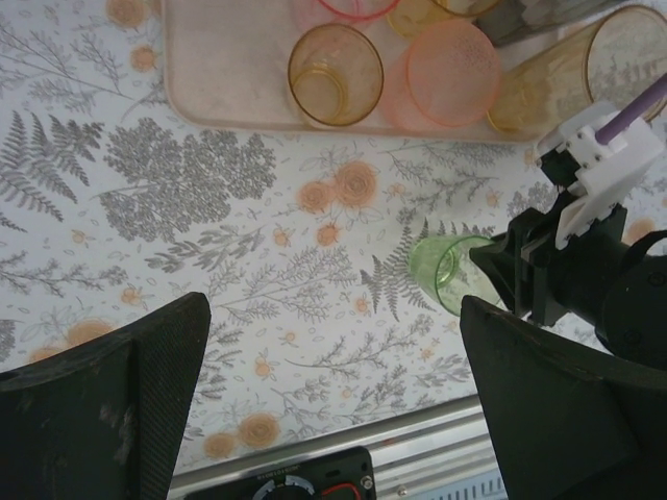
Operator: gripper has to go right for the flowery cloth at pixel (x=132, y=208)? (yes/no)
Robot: no
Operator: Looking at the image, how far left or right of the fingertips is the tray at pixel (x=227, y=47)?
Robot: 9.3 centimetres left
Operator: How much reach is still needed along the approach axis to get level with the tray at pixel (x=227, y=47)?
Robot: 28.0 centimetres
